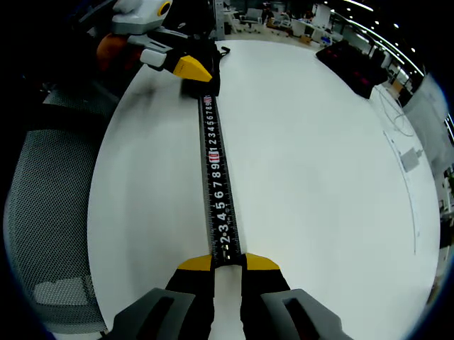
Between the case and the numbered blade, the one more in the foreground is the numbered blade.
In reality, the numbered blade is 0.021 m wide.
